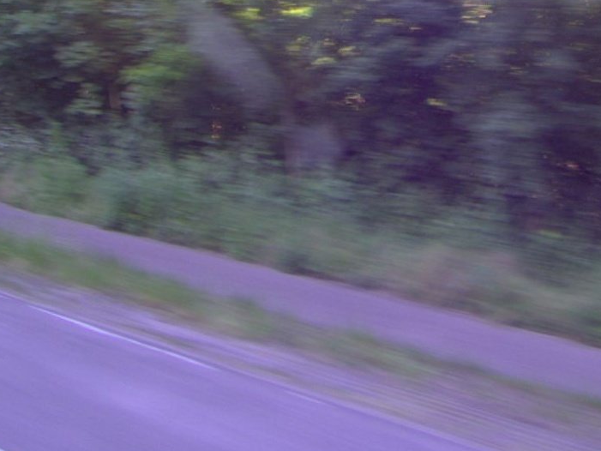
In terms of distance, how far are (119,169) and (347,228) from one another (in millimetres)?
4516

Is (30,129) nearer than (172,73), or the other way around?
(172,73)

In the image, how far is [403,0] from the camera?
952 centimetres

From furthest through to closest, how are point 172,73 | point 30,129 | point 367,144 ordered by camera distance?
point 30,129
point 172,73
point 367,144

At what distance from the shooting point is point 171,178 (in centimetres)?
1270

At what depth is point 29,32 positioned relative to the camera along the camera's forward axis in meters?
14.3

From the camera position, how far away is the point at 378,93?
12353 mm

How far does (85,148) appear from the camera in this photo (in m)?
14.8

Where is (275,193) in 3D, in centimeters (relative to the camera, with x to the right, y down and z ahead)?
(-32, -44, 1206)

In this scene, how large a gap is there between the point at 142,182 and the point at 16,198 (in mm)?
2722

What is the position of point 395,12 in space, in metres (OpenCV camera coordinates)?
(1.08, -2.32, 9.38)

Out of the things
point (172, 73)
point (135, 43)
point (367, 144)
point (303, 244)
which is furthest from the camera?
point (135, 43)

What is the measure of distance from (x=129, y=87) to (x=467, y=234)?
25.3 feet

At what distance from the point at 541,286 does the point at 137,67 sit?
27.5 ft

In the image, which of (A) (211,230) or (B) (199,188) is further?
(B) (199,188)

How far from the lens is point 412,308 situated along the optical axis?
9234mm

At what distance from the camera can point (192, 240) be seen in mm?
11717

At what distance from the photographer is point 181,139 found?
46.9ft

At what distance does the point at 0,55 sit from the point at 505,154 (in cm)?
925

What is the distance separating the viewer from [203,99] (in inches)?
557

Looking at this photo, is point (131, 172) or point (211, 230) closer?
point (211, 230)

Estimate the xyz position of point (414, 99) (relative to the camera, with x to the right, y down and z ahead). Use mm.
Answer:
(1588, -1664, 11523)

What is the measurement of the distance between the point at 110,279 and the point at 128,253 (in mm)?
2456
